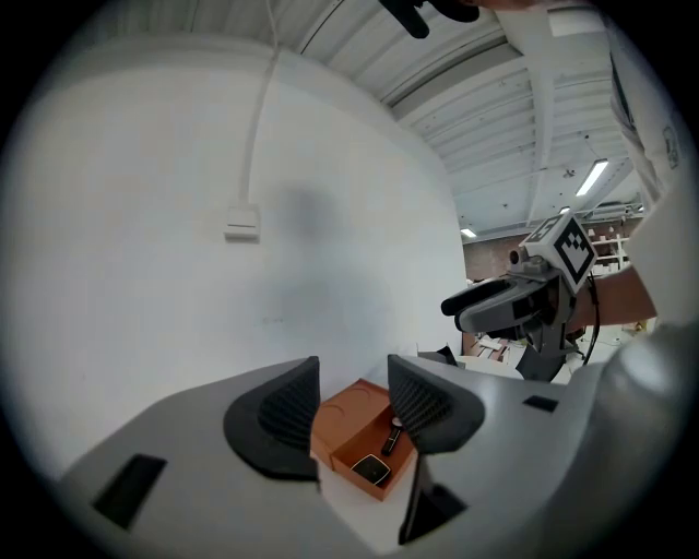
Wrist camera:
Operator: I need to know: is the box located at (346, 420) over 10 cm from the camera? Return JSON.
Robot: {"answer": true}
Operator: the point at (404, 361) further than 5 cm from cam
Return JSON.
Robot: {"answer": true}
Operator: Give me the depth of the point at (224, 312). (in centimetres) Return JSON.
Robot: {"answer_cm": 33.7}
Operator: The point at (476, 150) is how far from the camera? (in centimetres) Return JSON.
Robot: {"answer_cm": 138.9}
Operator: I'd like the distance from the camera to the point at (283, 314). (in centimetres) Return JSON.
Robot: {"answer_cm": 43.1}
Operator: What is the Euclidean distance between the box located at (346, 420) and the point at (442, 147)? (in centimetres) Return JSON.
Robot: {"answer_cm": 239.6}
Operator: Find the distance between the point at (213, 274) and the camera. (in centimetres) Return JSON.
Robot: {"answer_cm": 32.7}
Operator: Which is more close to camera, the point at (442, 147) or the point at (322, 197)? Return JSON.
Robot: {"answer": "point at (322, 197)"}
